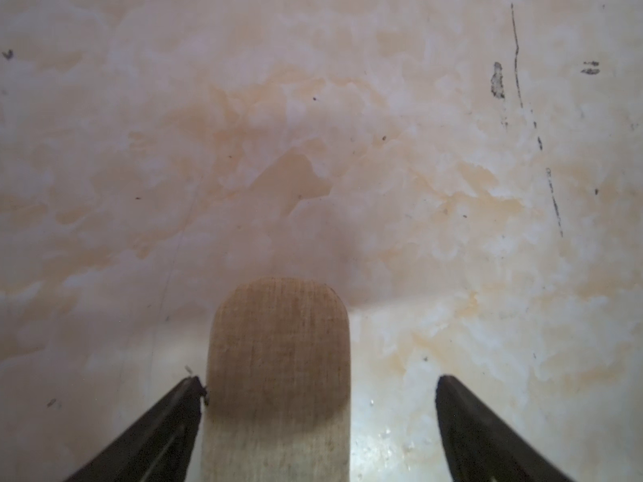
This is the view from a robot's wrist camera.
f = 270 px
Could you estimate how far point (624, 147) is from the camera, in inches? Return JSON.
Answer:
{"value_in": 7.4}
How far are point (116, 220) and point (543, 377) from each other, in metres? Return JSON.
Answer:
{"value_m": 0.251}
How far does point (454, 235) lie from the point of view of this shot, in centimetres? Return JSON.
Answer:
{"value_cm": 16.1}
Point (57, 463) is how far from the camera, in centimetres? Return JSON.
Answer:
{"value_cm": 11.7}
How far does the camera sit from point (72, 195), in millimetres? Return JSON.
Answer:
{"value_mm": 123}
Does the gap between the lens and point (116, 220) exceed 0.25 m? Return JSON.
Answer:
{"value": false}
